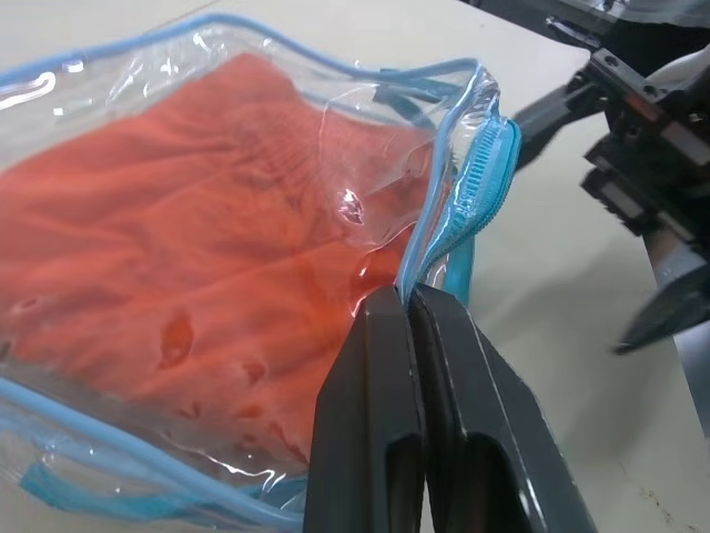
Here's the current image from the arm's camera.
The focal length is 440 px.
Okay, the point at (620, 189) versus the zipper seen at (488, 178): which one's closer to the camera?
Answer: Should be the zipper seen at (488, 178).
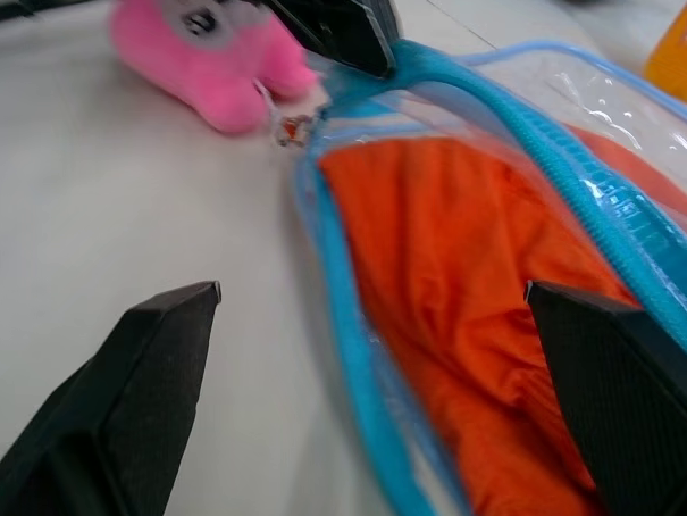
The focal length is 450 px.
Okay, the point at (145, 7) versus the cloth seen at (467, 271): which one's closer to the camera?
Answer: Should be the cloth seen at (467, 271).
